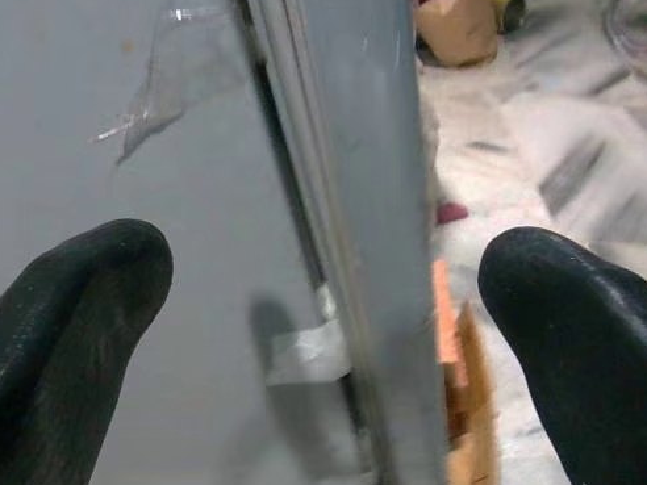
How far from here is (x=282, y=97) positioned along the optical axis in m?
0.134

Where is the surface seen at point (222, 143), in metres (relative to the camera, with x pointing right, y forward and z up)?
(-0.028, 0.149, 0.028)

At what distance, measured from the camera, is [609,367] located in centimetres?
7.3

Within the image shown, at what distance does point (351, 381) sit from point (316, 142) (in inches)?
4.71

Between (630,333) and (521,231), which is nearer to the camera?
(630,333)

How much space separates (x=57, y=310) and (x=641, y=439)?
0.239ft

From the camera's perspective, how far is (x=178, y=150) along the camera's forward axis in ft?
0.489

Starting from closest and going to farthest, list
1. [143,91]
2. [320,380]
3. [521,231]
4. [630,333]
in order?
[630,333]
[521,231]
[143,91]
[320,380]

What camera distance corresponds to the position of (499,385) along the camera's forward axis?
2.970 ft

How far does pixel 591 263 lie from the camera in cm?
8.1

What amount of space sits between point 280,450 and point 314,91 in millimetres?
182

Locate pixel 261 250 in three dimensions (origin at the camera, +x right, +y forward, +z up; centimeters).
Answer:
(-2.0, 17.4, -0.3)

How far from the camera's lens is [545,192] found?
123.3 cm

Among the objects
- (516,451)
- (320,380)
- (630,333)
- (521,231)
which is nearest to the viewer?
(630,333)

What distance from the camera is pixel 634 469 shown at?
0.070m

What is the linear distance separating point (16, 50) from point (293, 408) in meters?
0.170

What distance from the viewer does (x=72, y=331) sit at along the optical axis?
6.6 cm

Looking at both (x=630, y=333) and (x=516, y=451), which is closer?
(x=630, y=333)

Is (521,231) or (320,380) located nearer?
(521,231)

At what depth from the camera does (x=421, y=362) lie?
8.62 inches

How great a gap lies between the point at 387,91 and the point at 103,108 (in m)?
0.076

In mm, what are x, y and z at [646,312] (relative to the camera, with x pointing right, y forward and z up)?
(40, 70, -9)
